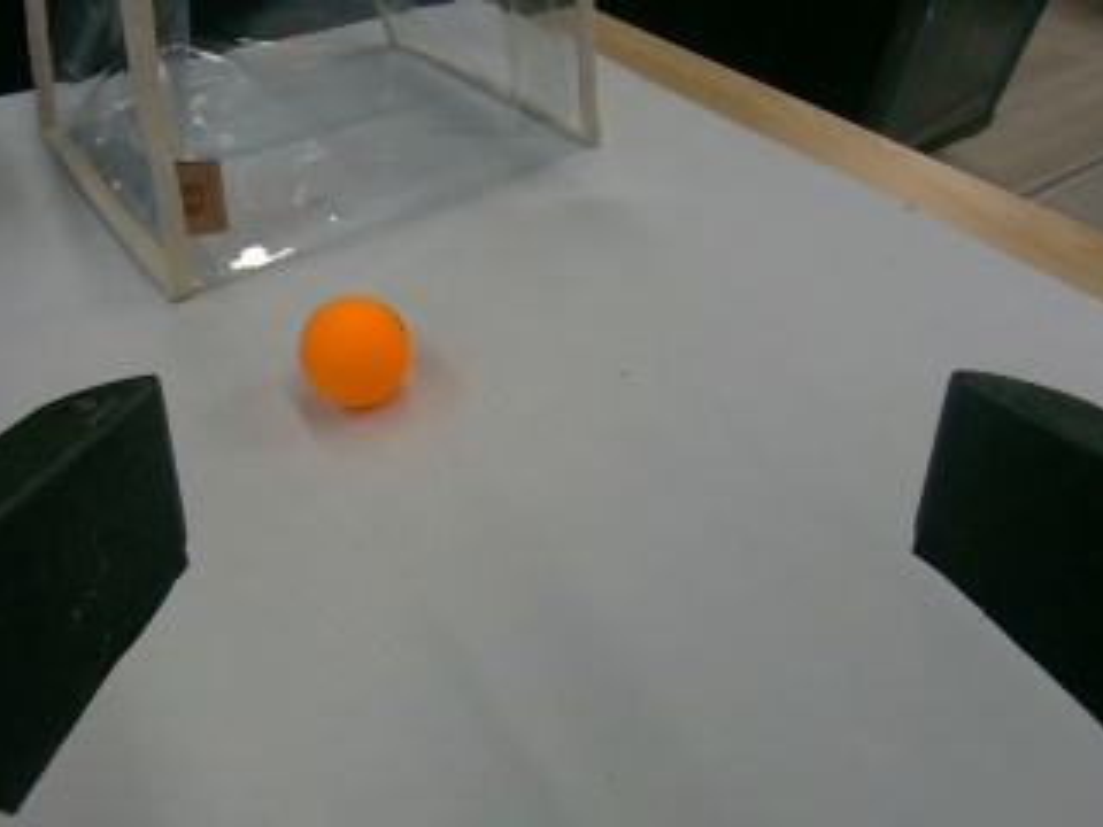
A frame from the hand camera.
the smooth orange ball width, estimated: 3.7cm.
